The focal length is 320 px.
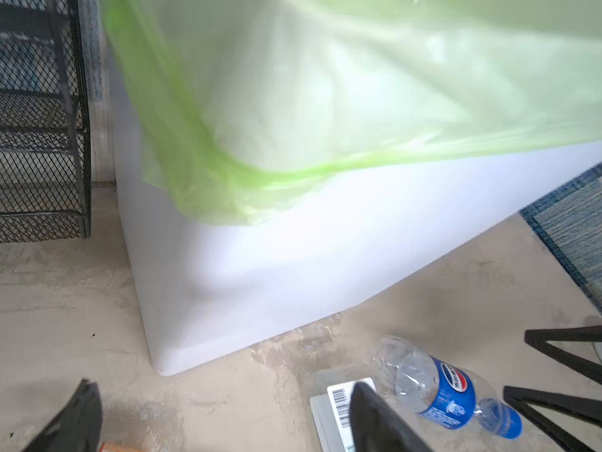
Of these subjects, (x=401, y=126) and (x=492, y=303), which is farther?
(x=492, y=303)

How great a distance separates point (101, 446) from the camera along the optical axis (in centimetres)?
20.6

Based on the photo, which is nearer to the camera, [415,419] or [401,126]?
[401,126]

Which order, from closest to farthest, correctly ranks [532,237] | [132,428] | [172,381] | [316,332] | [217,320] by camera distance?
[217,320], [132,428], [172,381], [316,332], [532,237]

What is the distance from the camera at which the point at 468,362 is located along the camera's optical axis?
462 millimetres

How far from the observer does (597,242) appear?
0.69 m

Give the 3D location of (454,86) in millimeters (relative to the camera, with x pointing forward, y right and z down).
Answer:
(71, 29, -26)

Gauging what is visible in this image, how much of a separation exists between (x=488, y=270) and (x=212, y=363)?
46.2 cm

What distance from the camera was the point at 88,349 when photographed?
0.862 ft

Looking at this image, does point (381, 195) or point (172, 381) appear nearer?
point (381, 195)

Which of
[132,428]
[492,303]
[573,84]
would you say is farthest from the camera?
[492,303]

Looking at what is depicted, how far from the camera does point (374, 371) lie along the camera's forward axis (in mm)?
392

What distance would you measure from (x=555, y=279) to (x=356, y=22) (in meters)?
0.72

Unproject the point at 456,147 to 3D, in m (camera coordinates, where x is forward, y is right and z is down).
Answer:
(0.093, 0.038, -0.019)

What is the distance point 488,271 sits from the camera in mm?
579

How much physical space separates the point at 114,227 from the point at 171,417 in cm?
19.5

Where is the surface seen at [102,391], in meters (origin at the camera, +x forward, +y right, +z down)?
(0.253, -0.175, 0.137)

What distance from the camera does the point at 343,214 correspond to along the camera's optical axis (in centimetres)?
11.2

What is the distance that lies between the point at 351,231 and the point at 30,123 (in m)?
0.32

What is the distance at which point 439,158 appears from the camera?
9.4cm

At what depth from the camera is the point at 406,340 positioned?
42.2cm

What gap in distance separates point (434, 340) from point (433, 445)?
113 mm

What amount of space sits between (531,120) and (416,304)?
403 mm
